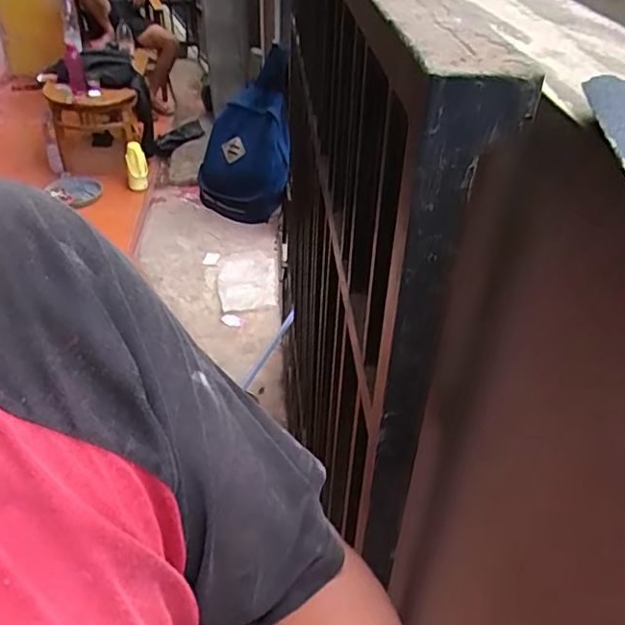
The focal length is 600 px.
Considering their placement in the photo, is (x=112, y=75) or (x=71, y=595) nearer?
(x=71, y=595)

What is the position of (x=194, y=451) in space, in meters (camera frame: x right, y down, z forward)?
(-0.054, 0.064, 0.273)

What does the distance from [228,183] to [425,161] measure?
133.1 cm

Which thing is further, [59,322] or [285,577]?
[285,577]

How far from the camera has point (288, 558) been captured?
33.4 cm

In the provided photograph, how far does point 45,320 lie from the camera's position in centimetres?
21.3

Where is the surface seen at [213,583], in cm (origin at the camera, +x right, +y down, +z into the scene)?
(-5.0, 13.8, 30.4)

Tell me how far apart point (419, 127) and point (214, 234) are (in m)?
2.364

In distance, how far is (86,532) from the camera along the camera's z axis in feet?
0.663

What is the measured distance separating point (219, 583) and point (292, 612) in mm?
48

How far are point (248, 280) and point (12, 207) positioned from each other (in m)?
2.201

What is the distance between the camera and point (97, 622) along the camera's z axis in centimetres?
20.0

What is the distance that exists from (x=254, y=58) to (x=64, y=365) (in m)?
2.179

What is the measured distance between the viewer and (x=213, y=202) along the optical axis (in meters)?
1.671

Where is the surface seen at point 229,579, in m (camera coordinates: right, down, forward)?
(-0.043, 0.139, 0.311)

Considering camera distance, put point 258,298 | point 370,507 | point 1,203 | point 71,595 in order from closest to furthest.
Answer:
point 71,595
point 1,203
point 370,507
point 258,298

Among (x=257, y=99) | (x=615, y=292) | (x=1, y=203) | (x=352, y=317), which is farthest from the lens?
(x=257, y=99)

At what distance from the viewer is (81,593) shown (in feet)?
0.647

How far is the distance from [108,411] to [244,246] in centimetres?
236.6

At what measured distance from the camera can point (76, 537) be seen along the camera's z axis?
19.9cm

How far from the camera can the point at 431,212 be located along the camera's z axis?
35.3 cm

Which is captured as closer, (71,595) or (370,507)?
(71,595)

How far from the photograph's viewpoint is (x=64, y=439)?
0.211m
